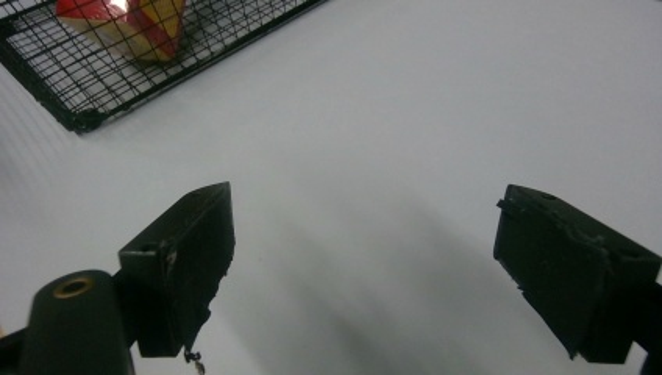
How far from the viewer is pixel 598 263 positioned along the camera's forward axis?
0.062 m

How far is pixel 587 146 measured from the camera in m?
0.207

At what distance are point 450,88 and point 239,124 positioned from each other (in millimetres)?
151

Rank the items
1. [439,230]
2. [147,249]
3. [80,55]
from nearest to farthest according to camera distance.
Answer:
[147,249]
[439,230]
[80,55]

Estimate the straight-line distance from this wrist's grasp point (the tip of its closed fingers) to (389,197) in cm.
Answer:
8.3

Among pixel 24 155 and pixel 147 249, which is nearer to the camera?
pixel 147 249

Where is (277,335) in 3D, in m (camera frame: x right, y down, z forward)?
(-0.024, 0.067, 0.152)

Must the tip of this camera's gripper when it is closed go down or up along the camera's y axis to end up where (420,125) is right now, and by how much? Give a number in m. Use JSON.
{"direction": "up", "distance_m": 0.047}

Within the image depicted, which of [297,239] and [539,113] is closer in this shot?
[297,239]

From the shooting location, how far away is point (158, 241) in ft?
0.208

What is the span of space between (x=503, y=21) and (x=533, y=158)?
0.505 feet

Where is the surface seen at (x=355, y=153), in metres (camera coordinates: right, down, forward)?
(0.015, -0.021, 0.211)

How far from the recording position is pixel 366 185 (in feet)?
0.646

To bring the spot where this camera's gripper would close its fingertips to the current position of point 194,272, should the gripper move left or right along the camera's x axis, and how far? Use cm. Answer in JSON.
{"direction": "left", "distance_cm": 3.7}

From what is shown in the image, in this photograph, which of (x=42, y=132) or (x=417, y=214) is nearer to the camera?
(x=417, y=214)

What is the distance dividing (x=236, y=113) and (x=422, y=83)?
135mm

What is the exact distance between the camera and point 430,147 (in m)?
0.211

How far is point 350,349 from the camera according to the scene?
148mm

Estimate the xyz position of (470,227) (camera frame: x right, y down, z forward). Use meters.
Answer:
(0.074, 0.021, 0.179)

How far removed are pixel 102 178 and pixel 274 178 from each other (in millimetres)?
107

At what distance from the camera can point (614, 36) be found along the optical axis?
270 mm

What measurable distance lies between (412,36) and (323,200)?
175 millimetres

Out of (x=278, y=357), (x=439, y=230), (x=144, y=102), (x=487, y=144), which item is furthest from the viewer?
(x=144, y=102)

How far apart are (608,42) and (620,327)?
297 mm

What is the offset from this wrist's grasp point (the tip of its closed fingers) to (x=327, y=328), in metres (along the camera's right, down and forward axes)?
(-0.010, 0.057, 0.040)

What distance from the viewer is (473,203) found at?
0.187m

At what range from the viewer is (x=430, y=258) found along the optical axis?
17.0 cm
